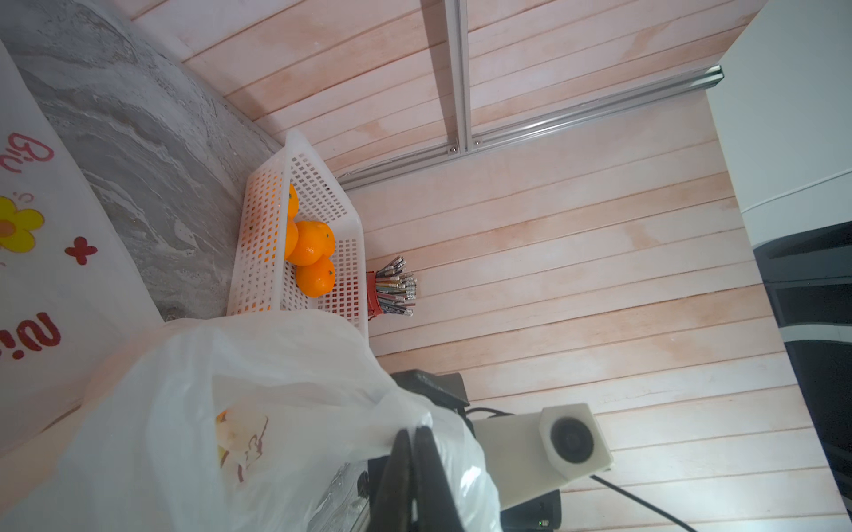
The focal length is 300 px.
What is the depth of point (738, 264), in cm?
65.0
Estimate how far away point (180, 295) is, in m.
0.33
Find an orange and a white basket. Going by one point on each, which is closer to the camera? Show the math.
Orange: at (315, 278), depth ≈ 51.9 cm
White basket: at (264, 289), depth ≈ 34.7 cm
Compare the depths: 34.7 < 51.9
Answer: white basket
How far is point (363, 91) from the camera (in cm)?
54.2
